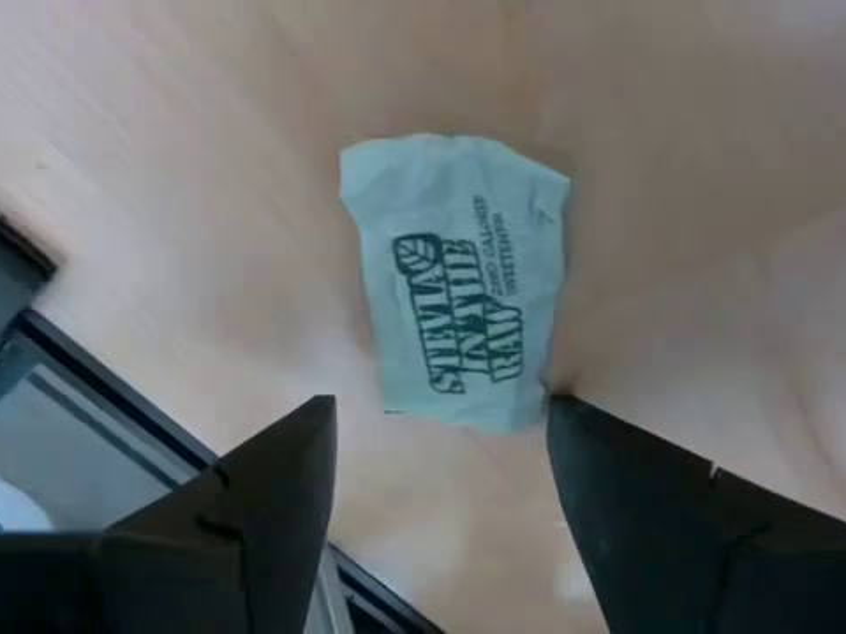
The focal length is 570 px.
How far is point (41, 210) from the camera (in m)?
0.099
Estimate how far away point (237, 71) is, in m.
0.073
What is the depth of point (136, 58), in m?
0.075
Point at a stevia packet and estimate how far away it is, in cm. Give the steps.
Location: (462, 307)
Edges: (362, 276), (562, 288)
Size in the image = √((562 − 362)² + (288 − 276)²) = 200 px
Real size ≈ 3.0 cm
Depth = focal length × real size / size in the image = 570 × 3.0 / 200 = 8.6 cm
